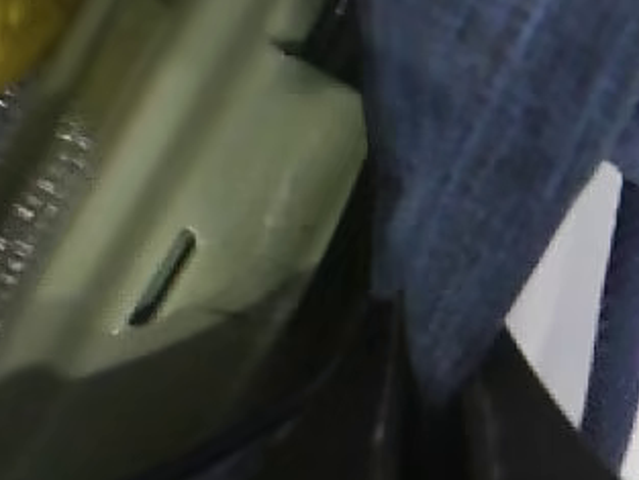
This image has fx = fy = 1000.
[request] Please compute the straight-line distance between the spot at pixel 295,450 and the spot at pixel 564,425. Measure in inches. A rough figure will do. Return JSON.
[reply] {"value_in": 1}
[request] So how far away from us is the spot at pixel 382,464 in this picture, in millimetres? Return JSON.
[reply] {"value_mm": 84}
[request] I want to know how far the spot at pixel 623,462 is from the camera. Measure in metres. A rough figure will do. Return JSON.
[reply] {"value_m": 0.22}
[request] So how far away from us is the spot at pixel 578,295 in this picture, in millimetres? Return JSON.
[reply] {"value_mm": 231}
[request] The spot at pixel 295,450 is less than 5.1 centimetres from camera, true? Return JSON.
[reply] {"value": false}
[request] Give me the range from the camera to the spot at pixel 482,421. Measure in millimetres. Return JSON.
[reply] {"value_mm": 89}
